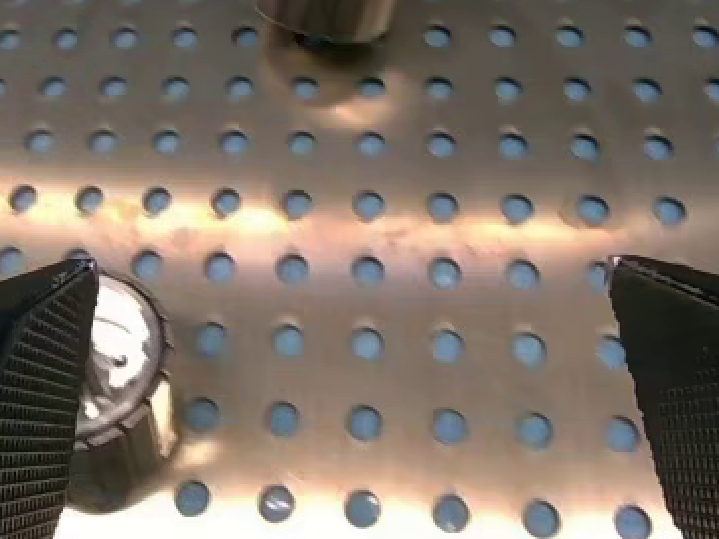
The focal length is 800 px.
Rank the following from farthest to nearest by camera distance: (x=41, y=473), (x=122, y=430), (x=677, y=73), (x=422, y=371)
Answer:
(x=677, y=73), (x=422, y=371), (x=122, y=430), (x=41, y=473)

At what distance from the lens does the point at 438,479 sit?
0.175m

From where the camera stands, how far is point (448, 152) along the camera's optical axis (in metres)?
0.207

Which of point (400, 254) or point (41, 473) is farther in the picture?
point (400, 254)

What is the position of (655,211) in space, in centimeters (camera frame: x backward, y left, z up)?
(-20.4, -7.1, 1.4)

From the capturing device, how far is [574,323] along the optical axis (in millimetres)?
191

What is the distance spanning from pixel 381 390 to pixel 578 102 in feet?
0.307

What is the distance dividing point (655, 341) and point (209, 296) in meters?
0.113

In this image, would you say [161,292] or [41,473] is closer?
[41,473]

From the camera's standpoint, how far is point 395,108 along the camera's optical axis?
0.212 meters

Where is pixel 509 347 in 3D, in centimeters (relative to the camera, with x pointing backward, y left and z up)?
(-18.9, -3.3, -1.7)

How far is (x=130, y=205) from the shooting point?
7.78 inches

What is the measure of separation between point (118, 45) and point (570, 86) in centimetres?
12.5

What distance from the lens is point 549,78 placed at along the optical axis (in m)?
0.218

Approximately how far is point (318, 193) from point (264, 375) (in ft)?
0.157

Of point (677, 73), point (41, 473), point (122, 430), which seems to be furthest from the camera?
point (677, 73)

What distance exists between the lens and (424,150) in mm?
207

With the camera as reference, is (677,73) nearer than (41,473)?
No

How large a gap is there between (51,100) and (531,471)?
15.1 centimetres

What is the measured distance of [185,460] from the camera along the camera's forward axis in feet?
0.566

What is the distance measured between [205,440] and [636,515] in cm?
8.9

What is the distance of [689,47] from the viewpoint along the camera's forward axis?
0.737 ft

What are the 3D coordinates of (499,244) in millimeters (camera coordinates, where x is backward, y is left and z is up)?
(-198, -33, 6)
